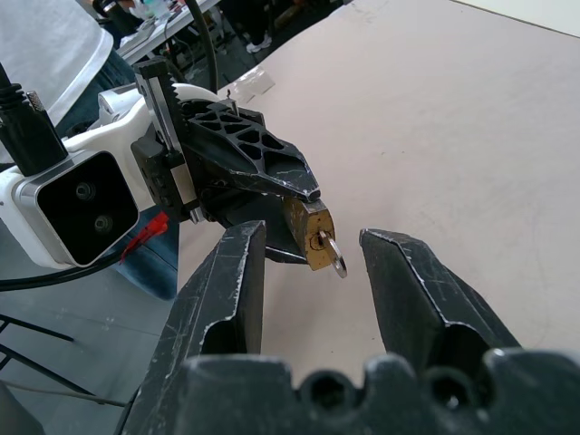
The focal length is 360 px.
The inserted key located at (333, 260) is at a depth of 11.4cm.
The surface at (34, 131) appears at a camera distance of 13.1cm.
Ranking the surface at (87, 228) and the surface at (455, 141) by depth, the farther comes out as the surface at (455, 141).
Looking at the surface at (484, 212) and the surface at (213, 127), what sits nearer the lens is the surface at (213, 127).
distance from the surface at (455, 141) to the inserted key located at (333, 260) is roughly 21.2cm
